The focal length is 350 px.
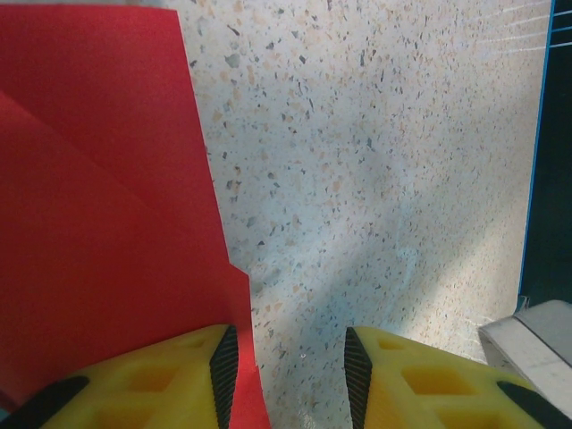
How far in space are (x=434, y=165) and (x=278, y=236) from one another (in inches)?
5.01

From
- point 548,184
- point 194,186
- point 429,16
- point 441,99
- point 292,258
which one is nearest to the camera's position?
point 194,186

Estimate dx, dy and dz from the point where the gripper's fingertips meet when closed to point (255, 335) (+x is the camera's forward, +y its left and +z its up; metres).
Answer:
(0.015, 0.011, -0.004)

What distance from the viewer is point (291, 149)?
0.357 feet

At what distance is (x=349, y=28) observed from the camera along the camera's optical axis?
0.122m

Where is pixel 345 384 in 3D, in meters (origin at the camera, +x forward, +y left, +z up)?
(0.155, -0.027, -0.076)

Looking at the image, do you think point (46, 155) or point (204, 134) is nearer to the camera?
point (46, 155)

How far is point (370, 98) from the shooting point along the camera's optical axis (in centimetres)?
13.8

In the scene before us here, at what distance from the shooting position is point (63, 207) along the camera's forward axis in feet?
0.204

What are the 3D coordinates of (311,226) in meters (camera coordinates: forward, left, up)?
(0.121, -0.009, -0.004)

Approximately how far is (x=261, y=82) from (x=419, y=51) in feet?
0.348

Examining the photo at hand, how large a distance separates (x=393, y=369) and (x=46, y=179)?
0.072m

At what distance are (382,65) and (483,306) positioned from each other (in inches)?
11.32

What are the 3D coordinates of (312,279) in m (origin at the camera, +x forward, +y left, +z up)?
(0.126, -0.010, -0.024)

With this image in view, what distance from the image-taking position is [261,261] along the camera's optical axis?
106 mm

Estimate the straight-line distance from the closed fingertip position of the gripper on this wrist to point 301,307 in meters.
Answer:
0.031

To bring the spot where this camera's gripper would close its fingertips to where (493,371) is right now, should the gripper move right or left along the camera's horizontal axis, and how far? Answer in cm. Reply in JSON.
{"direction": "right", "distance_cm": 3.8}

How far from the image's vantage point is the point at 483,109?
0.252m

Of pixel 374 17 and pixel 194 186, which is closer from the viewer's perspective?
pixel 194 186

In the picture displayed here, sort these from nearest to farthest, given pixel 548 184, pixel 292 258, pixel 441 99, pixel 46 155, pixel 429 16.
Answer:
1. pixel 46 155
2. pixel 292 258
3. pixel 429 16
4. pixel 441 99
5. pixel 548 184

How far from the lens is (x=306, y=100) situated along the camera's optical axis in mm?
111

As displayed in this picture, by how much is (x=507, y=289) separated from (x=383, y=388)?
0.443 metres

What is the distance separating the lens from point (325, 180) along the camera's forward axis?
0.124 meters

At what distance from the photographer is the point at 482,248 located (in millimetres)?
302

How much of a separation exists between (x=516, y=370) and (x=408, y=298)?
0.387 feet

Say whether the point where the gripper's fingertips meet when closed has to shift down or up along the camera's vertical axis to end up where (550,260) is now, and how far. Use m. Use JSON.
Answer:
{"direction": "down", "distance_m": 0.035}

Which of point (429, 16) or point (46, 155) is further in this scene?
point (429, 16)
